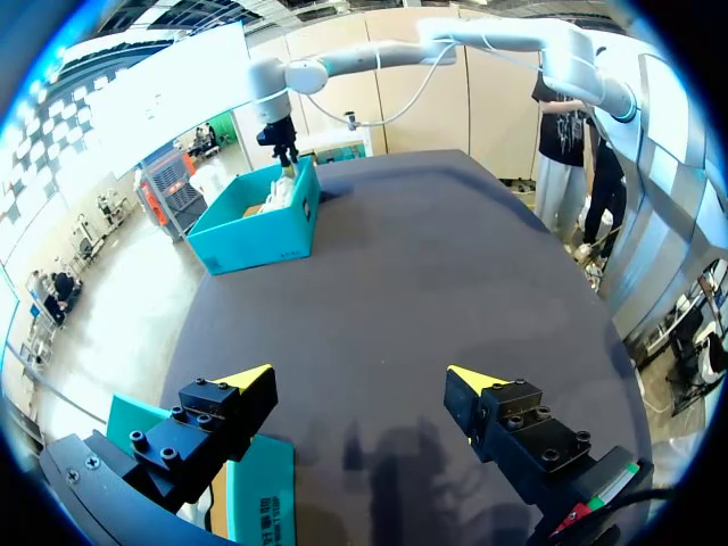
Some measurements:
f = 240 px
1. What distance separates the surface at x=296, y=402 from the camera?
32.7 cm
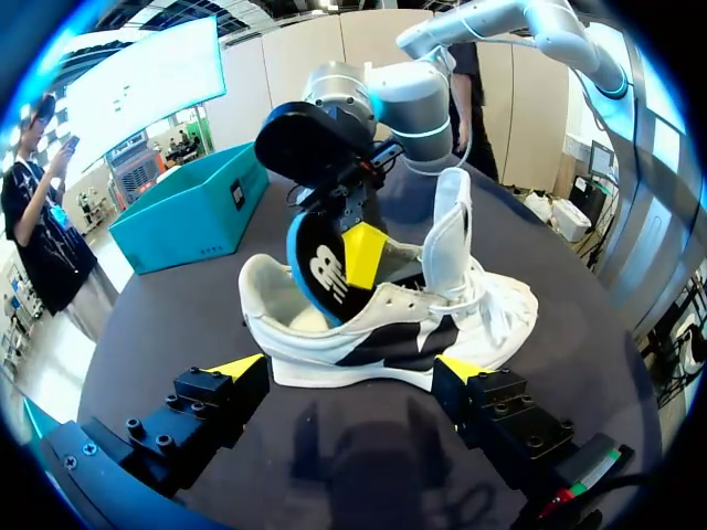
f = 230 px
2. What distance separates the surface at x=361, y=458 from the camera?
15.0 cm
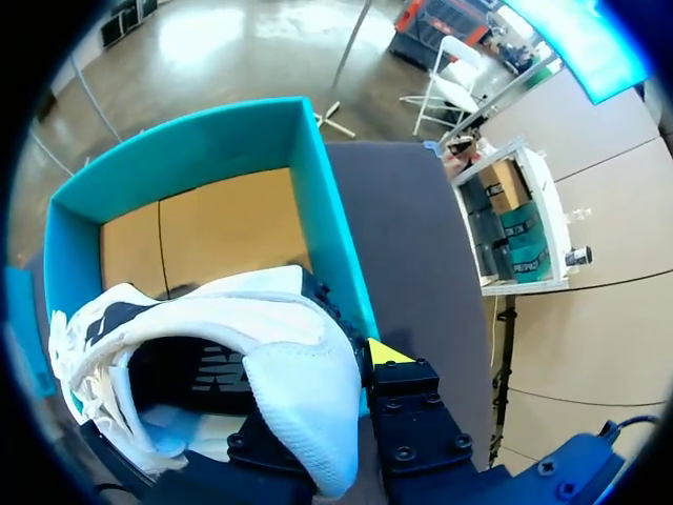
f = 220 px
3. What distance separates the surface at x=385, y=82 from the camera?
155.1 cm
